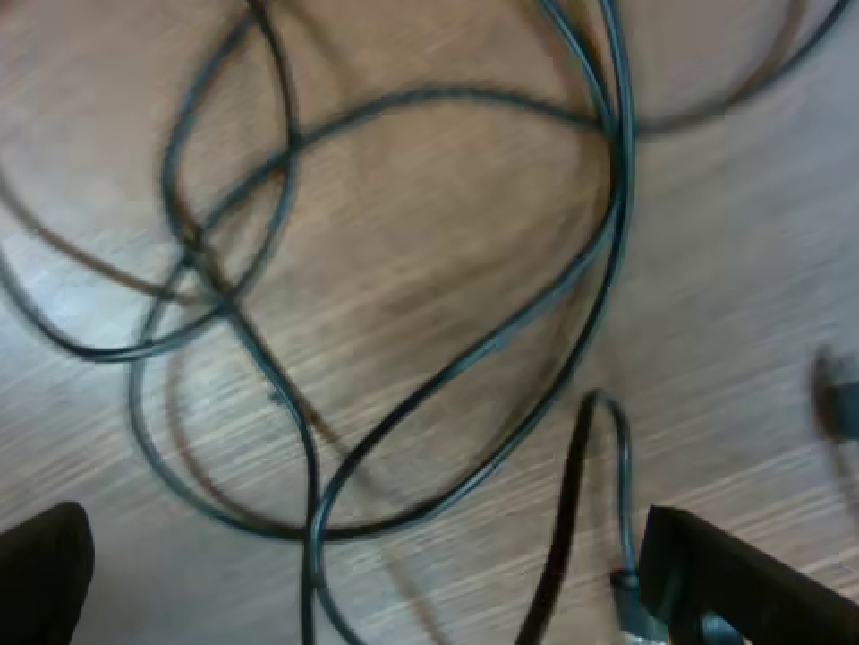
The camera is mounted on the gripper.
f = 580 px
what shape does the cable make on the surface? it curves around in loose, overlapping loops.
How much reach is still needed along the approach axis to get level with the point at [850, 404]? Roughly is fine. 66 mm
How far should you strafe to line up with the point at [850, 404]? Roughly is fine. right by 133 mm
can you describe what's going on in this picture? a long, thin dark cable is lying in a loose tangle on a brownish, wood-looking surface. dark gripper fingers poke in at the bottom left and bottom right corners, and there's a small dark object partly in view at the right edge. the image is a bit blurry.
